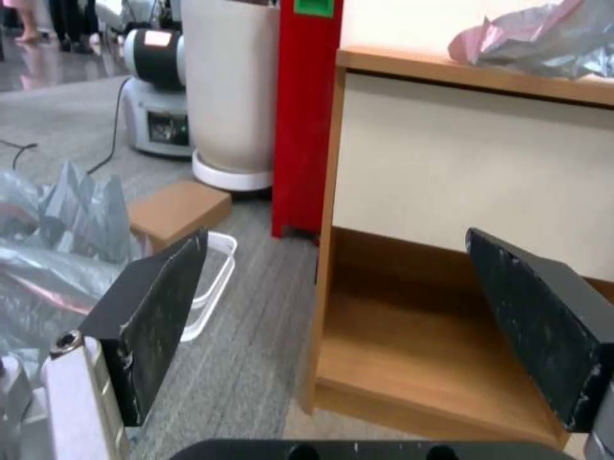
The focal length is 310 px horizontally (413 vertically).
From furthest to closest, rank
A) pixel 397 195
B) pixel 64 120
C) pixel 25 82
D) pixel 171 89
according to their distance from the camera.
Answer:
pixel 25 82 > pixel 64 120 > pixel 171 89 > pixel 397 195

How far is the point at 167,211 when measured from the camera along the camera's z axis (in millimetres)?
921

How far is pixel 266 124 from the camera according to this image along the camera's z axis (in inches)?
39.61

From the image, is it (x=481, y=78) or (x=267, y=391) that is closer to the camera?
(x=481, y=78)

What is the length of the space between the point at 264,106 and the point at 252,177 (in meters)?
0.194

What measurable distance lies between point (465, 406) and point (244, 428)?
355mm

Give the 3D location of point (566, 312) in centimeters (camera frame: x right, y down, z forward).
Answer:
(6.5, 1.6, 7.7)

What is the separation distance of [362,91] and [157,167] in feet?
3.890

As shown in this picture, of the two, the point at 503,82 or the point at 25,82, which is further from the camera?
the point at 25,82

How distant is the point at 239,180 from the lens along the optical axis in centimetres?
106.9

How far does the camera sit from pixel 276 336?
0.663 metres

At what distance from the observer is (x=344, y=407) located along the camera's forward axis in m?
0.530

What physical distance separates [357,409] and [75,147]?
4.966 feet

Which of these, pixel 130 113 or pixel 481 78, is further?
pixel 130 113

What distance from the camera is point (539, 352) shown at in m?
0.086

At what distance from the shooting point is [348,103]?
0.363 metres

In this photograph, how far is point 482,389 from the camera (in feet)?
1.687

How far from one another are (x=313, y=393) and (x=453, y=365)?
25.4cm

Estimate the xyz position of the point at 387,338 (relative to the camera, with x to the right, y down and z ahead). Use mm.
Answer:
(154, 156, 583)

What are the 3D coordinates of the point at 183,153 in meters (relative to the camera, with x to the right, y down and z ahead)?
(-0.536, -0.249, 1.369)

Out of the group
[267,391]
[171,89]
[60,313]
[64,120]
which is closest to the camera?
[60,313]

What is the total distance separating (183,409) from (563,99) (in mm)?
612

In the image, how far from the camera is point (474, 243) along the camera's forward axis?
0.377 ft
